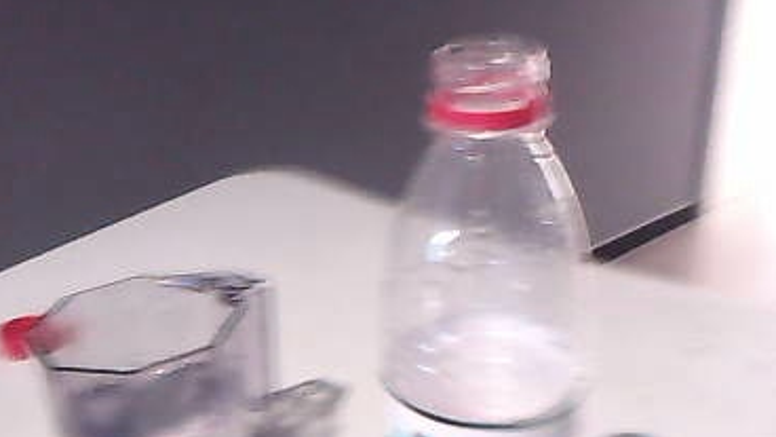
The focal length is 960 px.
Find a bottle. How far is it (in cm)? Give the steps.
Location: (481, 372)
Edge pixels: (382, 369), (580, 375)
Apparent size = √((580 - 382)² + (375 - 369)²) = 198 px
Actual size ≈ 6.0 cm
Distance = focal length × actual size / apparent size = 960 × 6.0 / 198 = 29.1 cm
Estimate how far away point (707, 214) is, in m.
2.929
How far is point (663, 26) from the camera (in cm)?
242.0
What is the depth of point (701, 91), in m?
2.678
